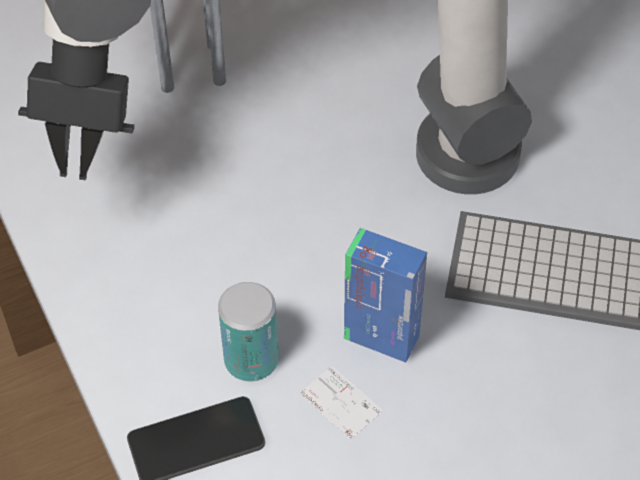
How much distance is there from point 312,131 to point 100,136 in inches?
17.35

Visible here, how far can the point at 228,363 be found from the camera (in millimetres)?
1685

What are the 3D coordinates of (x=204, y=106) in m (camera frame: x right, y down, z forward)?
(-0.158, -0.183, 1.957)

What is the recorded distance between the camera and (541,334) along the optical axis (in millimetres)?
1737

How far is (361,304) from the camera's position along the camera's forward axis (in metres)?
1.656

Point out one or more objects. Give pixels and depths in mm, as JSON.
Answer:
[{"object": "box", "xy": [383, 294], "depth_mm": 1620}, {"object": "keyboard", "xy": [546, 270], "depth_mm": 1772}]

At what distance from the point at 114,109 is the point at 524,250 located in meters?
0.565

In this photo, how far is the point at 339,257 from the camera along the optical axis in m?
1.806

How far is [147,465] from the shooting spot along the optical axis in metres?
1.627

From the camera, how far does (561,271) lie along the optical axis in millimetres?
1771

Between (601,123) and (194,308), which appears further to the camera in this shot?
(601,123)

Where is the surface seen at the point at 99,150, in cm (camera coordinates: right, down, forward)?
(-29.5, -12.0, 191.2)

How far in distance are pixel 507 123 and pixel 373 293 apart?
1.018 ft

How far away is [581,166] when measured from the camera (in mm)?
1891

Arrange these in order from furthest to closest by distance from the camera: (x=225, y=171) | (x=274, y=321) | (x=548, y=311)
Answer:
(x=225, y=171), (x=548, y=311), (x=274, y=321)

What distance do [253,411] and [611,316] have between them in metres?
0.450

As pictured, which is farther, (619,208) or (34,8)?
(34,8)

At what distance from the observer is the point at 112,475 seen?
2675 mm
